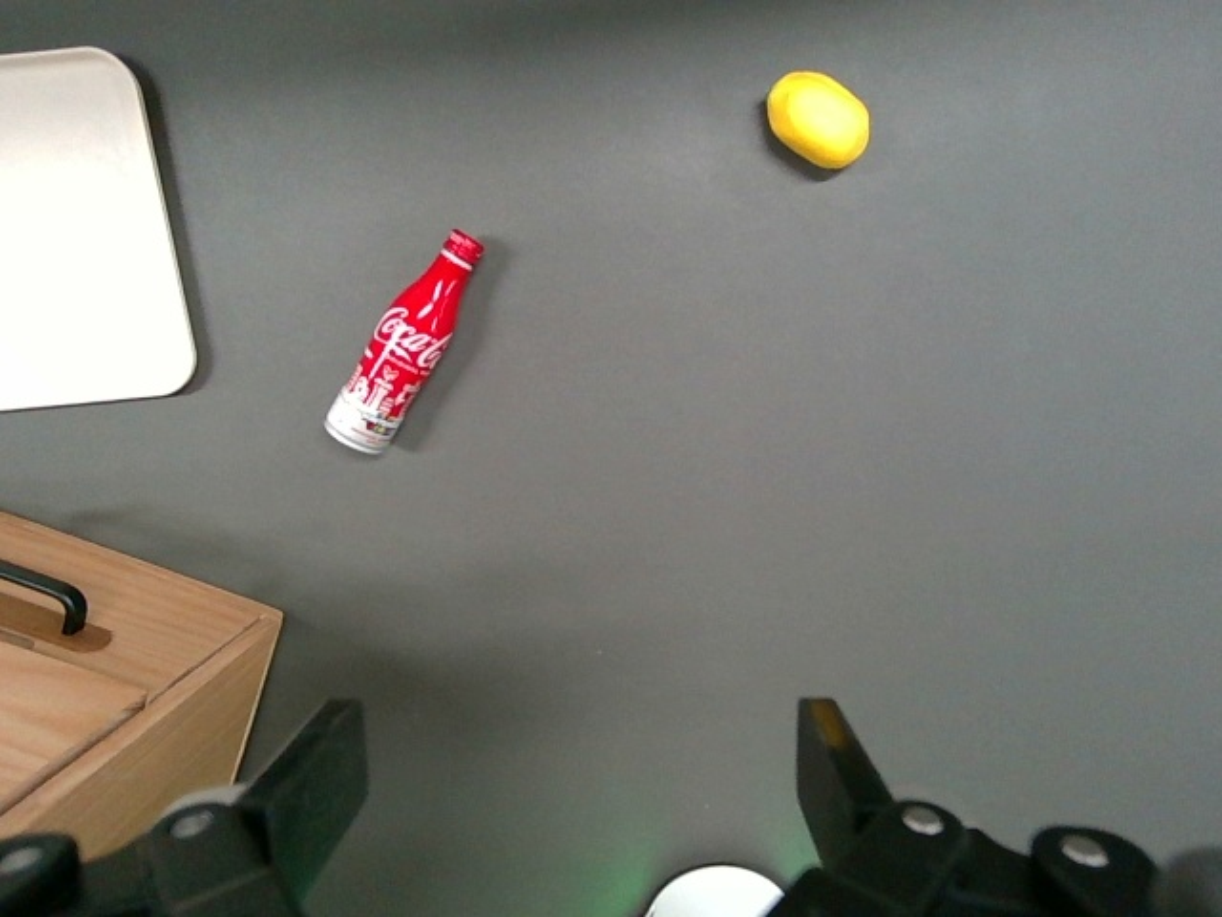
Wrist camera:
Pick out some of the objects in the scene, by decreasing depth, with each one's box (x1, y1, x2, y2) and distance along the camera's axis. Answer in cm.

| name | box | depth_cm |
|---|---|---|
| white tray | [0, 48, 195, 411] | 60.7 |
| red coca-cola bottle | [325, 229, 483, 455] | 56.8 |
| yellow lemon | [768, 71, 869, 170] | 53.7 |
| wooden drawer box | [0, 514, 283, 858] | 49.6 |

